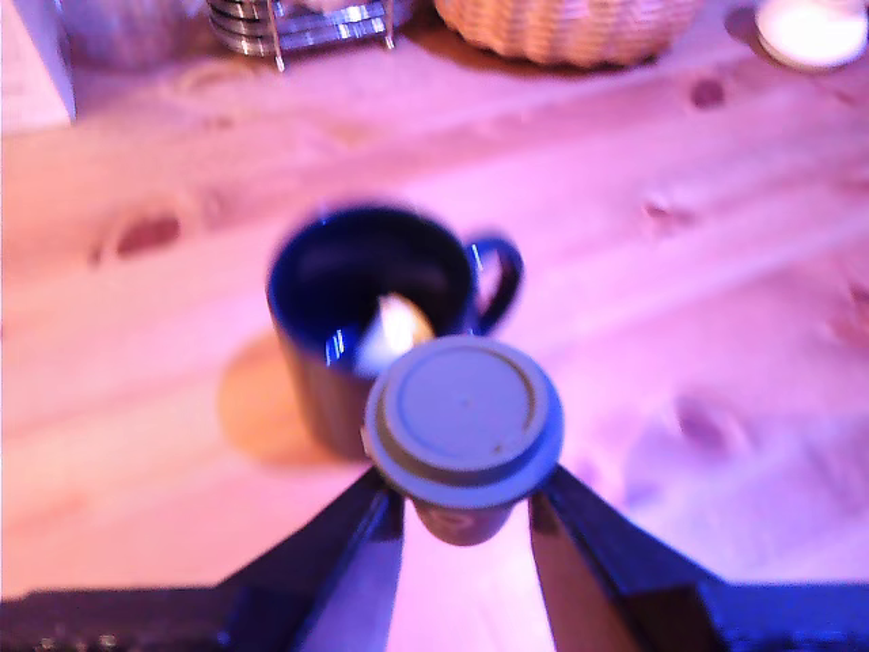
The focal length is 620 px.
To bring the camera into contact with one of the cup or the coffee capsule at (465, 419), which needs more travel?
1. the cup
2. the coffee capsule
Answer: 1
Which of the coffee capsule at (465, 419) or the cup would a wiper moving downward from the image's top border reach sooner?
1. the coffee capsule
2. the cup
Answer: 2
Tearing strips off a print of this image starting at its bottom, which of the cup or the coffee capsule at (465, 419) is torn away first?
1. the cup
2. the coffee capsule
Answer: 2
